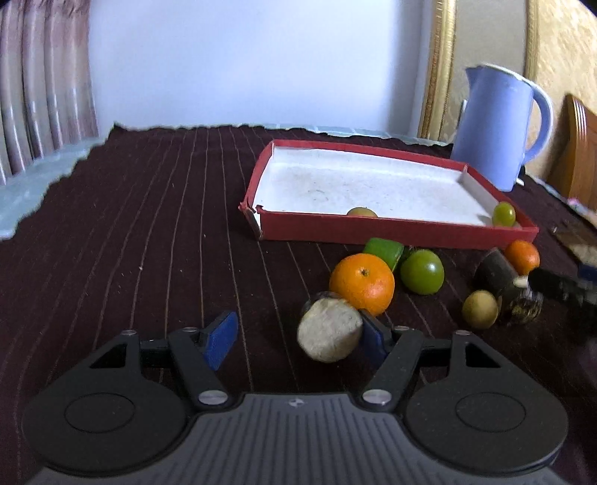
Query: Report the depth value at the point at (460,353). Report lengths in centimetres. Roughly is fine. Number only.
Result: 7
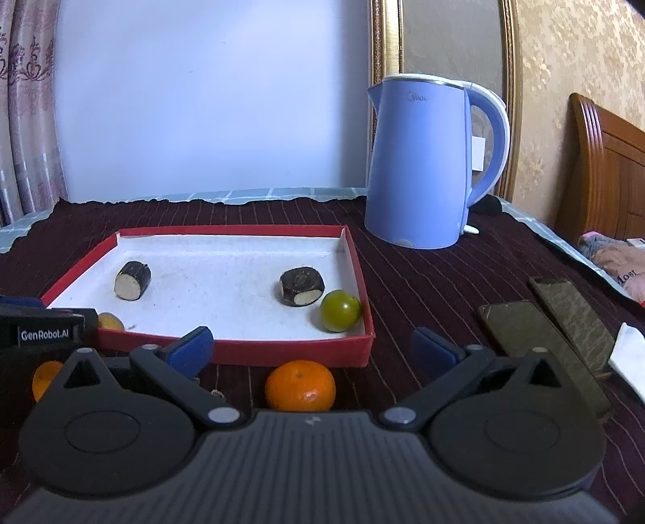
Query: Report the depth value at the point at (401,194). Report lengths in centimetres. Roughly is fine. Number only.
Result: 38
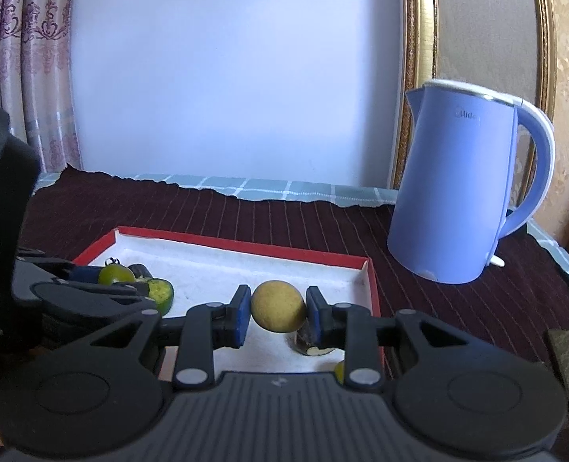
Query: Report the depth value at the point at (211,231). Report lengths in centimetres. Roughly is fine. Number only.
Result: 41
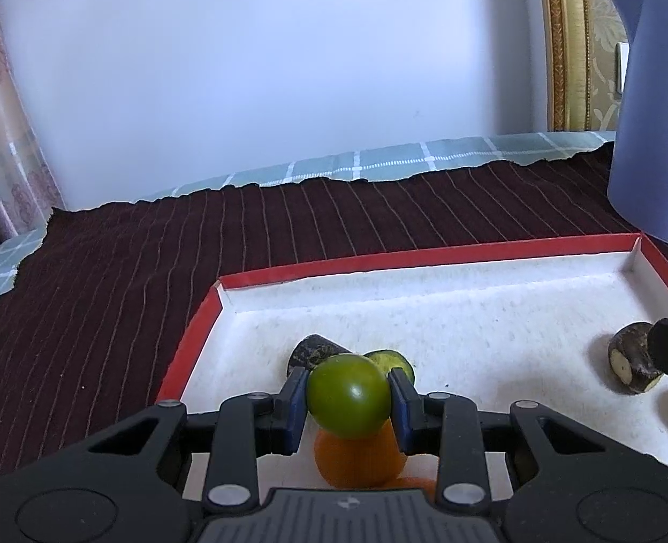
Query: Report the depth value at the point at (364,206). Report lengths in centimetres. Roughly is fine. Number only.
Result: 39
